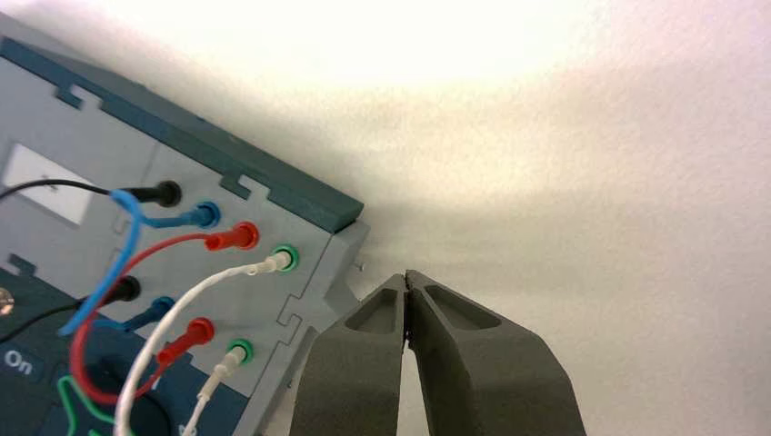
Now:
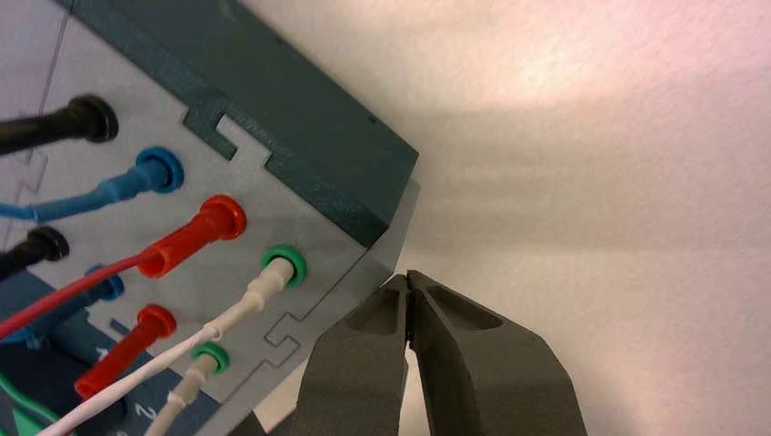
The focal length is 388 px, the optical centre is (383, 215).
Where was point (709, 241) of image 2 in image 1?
[527, 313]
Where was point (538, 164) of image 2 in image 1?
[417, 260]
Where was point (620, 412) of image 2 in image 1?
out of view
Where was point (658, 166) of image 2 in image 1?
[488, 263]
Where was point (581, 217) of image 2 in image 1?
hidden
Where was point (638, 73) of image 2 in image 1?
[468, 207]
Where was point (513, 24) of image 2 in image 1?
[396, 177]
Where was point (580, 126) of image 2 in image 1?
[439, 236]
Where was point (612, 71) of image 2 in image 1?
[453, 205]
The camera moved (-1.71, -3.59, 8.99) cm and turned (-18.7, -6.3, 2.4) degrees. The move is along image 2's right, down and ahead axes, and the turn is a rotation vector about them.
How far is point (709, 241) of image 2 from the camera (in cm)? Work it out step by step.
In image 1: (527, 313)
Lens distortion: small
Corrected for the turn = (527, 313) rotated by (18.7, 6.3, -2.4) degrees = (575, 179)
Shift in x = 575 - 709 = -134 px
Pixels from centre = 575 - 383 = 192 px
Depth = (focal length * move right - pixels from centre * move ahead) / shift = (388 * (-1.71) - 192 * 8.99) / (-134) = (-663.48 - 1726.08) / (-134) = -2389.56 / (-134) = 17.8 cm
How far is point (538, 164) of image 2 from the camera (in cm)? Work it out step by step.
In image 1: (417, 260)
Lens distortion: small
Corrected for the turn = (417, 260) rotated by (18.7, 6.3, -2.4) degrees = (461, 129)
Shift in x = 461 - 538 = -77 px
Pixels from centre = 461 - 383 = 78 px
Depth = (focal length * move right - pixels from centre * move ahead) / shift = (388 * (-1.71) - 78 * 8.99) / (-77) = (-663.48 - 701.22) / (-77) = -1364.7 / (-77) = 17.7 cm
